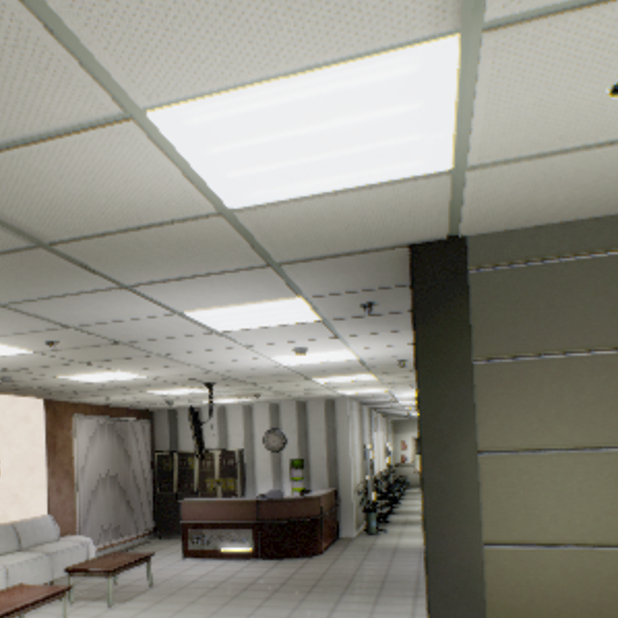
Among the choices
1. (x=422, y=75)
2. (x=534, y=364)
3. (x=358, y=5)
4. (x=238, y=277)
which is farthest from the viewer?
(x=238, y=277)

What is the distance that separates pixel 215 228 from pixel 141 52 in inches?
59.4

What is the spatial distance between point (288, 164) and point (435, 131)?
0.54 metres

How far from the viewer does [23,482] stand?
10.7m

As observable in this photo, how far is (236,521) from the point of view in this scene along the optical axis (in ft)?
40.5

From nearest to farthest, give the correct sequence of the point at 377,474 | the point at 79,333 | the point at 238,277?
the point at 238,277 → the point at 79,333 → the point at 377,474

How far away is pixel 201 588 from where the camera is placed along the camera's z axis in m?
9.75

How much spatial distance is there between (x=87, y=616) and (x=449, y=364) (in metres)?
6.59

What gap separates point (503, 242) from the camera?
3991 mm

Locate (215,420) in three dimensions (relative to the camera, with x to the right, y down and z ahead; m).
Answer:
(-2.35, 2.84, 16.35)

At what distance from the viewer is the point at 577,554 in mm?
3608

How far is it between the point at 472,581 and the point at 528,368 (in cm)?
118

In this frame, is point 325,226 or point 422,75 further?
point 325,226

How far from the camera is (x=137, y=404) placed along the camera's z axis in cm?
1422

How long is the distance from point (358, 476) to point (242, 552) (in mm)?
5510

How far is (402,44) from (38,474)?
1104 centimetres

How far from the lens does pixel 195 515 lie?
12.6m

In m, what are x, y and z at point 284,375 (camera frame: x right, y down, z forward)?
(-0.42, 1.06, 10.29)

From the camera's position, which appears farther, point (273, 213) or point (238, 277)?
point (238, 277)

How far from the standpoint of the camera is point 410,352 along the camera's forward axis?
867 cm

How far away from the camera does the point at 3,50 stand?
183 centimetres

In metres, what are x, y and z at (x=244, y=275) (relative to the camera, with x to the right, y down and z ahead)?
(-0.43, -0.19, 4.37)

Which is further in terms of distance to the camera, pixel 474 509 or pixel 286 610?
pixel 286 610
